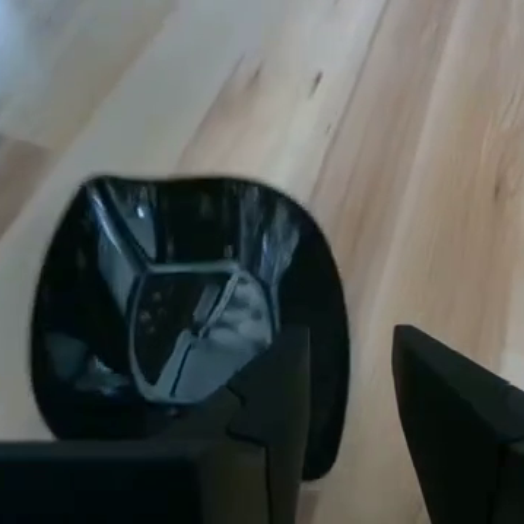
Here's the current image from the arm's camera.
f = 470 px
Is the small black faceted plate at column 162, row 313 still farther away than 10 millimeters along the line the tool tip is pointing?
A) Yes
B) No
A)
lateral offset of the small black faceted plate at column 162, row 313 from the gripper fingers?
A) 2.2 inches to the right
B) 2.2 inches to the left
B)
